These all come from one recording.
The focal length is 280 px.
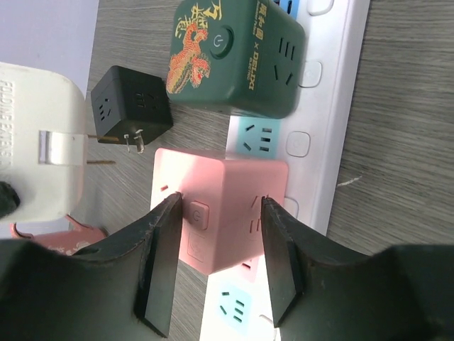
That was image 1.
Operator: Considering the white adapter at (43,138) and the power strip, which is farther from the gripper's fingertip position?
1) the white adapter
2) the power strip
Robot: 1)
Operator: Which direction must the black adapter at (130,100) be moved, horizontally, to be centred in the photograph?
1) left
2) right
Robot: 2)
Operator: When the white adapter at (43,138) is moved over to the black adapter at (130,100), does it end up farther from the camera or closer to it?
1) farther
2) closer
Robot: 1)
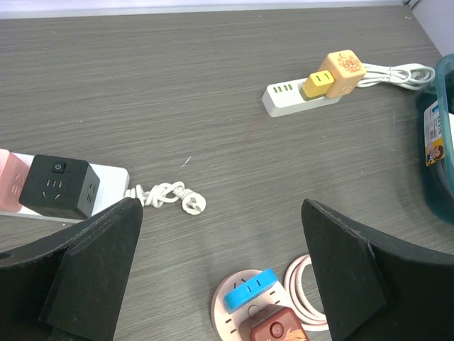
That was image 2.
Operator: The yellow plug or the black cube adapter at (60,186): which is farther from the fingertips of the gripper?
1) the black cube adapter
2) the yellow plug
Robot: 2)
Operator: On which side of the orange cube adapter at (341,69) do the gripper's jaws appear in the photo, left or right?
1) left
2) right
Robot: 1)
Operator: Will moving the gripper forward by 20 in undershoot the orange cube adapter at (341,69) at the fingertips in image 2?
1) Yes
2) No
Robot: 2)
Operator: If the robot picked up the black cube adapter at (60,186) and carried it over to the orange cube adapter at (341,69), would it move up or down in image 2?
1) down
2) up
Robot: 2)
